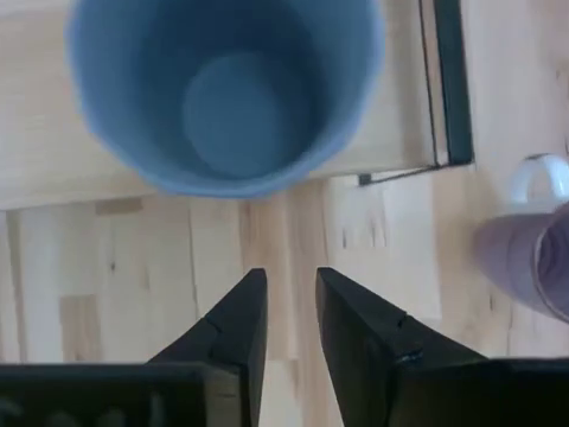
Prompt: Compare the handle at [549, 161] and the ribbed lavender mug at [554, 247]: which is nearer the fingertips? Use a full sentence.
Response: For the handle at [549, 161] versus the ribbed lavender mug at [554, 247], the item nearer the tool tip is the handle.

